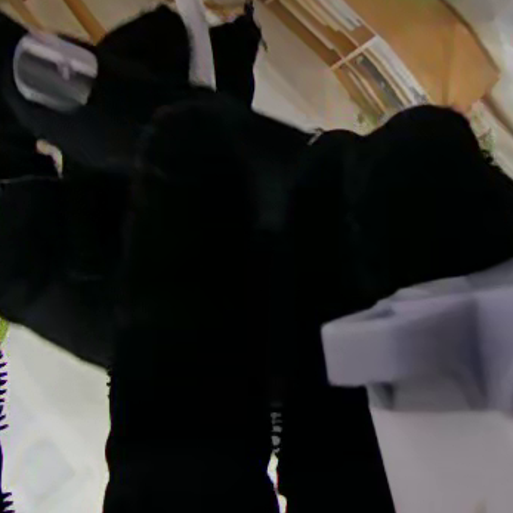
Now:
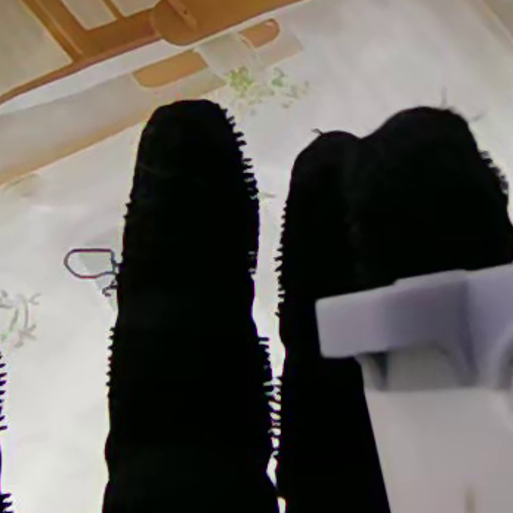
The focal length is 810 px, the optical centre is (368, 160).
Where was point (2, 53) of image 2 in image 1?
out of view
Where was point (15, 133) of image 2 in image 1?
out of view
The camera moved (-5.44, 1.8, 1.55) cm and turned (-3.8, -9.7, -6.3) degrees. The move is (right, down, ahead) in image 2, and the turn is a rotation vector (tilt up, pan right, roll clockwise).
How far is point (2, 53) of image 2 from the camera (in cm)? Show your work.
In image 1: out of view, so can't triangulate
Depth ~ 63.7 cm
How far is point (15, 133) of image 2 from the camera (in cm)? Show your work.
In image 1: out of view, so can't triangulate
Depth ~ 61.0 cm
